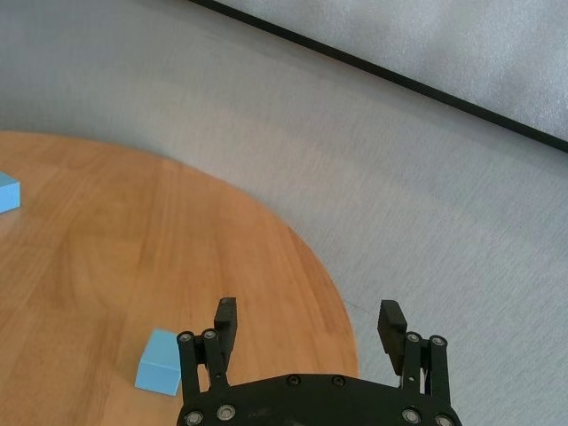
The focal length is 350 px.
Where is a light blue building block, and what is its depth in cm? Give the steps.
Location: (158, 374)
Edges: (155, 391), (168, 332)
Span in the image = √((168 - 155)² + (391 - 332)²) = 60 px
Actual span ≈ 4.1 cm
Distance from the camera = focal length × actual span / span in the image = 350 × 4.1 / 60 = 23.9 cm
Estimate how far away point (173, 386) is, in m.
0.249
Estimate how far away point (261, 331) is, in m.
0.335
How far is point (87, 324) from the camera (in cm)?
28.1
